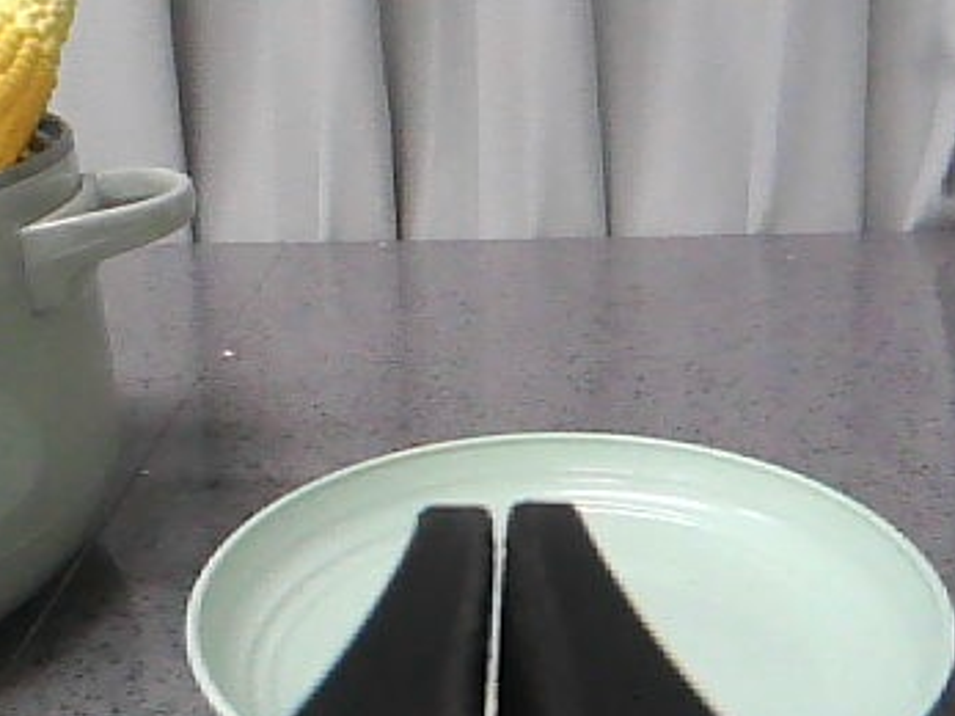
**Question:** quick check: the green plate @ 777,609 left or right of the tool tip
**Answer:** Right

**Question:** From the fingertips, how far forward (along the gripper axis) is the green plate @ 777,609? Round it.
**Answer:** 22 cm

